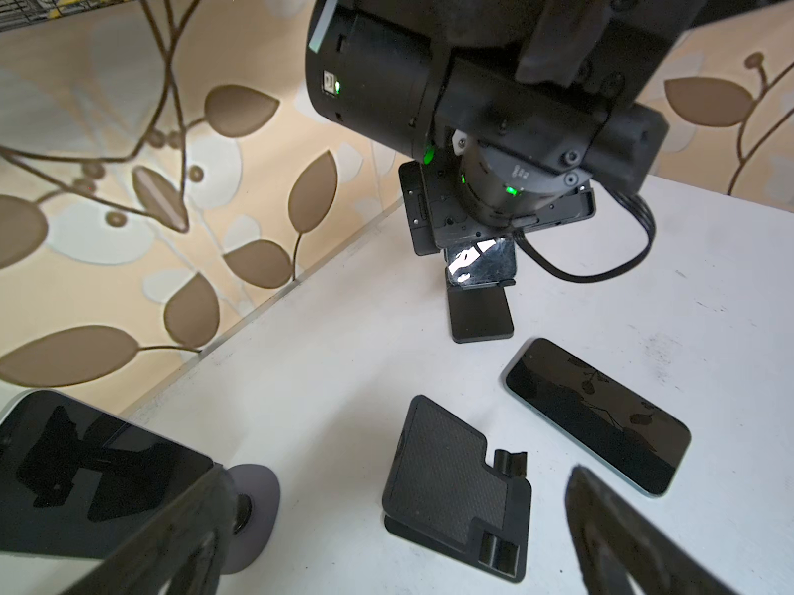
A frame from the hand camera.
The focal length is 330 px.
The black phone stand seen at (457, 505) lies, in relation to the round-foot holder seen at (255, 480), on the right side of it in the image.
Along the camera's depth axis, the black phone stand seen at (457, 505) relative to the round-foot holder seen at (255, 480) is closer.
